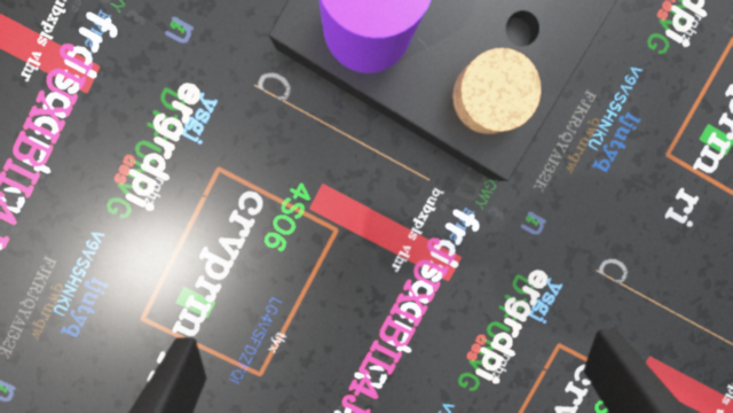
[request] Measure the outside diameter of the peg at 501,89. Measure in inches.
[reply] 1.4
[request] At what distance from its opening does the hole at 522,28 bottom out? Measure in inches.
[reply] 0.4
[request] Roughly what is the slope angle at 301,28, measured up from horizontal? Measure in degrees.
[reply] 0
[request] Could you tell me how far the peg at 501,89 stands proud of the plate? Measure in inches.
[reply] 0.6
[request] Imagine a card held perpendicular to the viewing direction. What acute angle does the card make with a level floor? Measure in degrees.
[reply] 6
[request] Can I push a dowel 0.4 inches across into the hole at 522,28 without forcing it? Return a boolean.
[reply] true
